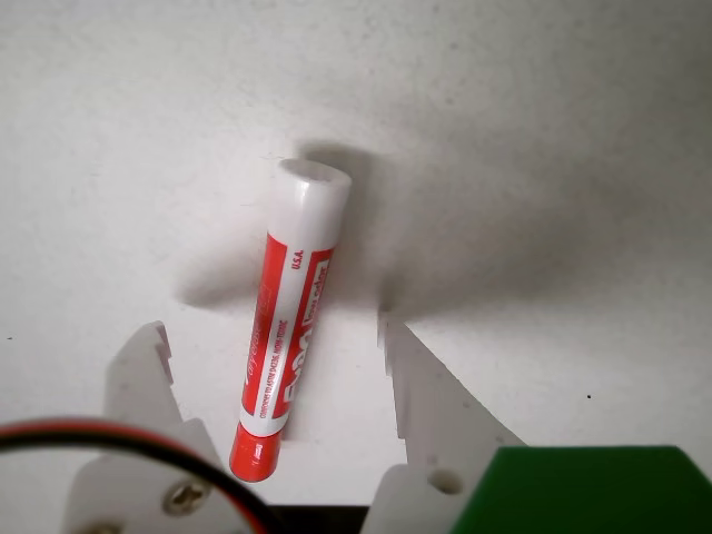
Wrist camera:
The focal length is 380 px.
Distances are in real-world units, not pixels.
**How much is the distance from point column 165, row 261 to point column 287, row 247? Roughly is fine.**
~5 cm

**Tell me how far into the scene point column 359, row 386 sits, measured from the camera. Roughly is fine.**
~15 cm

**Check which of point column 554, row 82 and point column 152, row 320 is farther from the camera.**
Point column 152, row 320

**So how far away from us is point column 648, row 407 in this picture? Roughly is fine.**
~15 cm

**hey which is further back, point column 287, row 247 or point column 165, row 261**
Point column 165, row 261

